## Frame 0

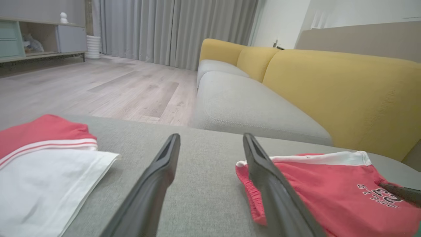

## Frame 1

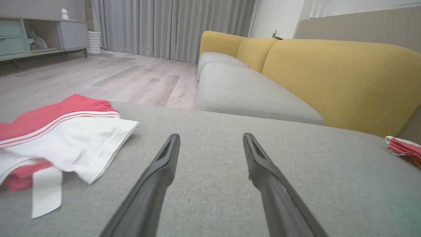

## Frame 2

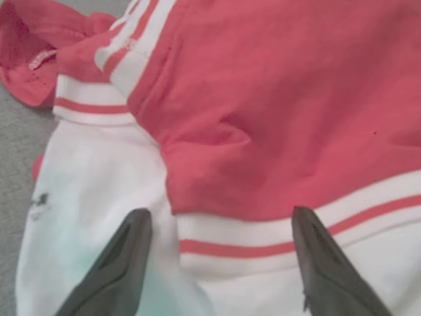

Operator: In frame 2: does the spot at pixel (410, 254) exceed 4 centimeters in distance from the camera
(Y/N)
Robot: Y.
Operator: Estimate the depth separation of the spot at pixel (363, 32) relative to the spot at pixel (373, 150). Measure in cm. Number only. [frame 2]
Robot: 3
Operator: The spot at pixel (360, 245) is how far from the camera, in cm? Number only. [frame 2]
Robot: 10
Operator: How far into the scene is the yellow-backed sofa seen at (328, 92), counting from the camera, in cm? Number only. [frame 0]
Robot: 78
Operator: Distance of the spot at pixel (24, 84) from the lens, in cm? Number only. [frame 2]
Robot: 17
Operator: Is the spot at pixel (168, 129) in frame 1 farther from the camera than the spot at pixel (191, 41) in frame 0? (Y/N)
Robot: N.
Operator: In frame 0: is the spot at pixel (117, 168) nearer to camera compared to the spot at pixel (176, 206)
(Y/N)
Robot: N.
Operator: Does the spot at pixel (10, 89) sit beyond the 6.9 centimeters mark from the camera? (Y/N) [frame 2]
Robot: Y.
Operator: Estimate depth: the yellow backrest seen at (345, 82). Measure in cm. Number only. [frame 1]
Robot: 70
